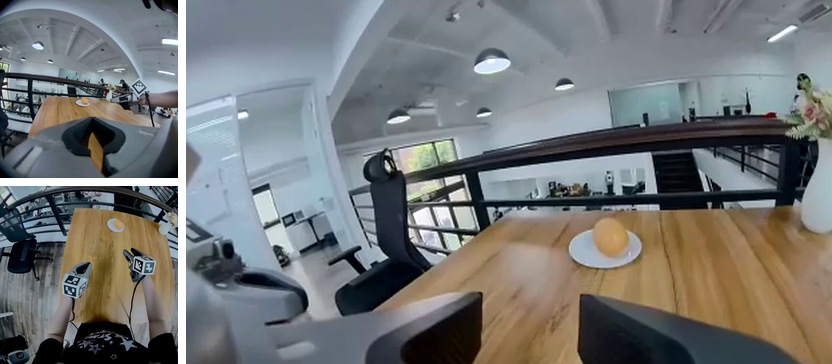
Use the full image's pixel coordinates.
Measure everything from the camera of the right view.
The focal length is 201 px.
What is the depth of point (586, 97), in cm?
580.0
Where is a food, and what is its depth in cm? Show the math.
Pixel: (610, 238)
Edges: (596, 223), (624, 251)
Size in pixels = √((624 - 596)² + (251 - 223)²) = 40 px
Physical size ≈ 7.8 cm
Depth = focal length · physical size / size in pixels = 201 · 7.8 / 40 = 39.2 cm
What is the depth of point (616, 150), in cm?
62.2
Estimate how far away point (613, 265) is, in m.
0.357
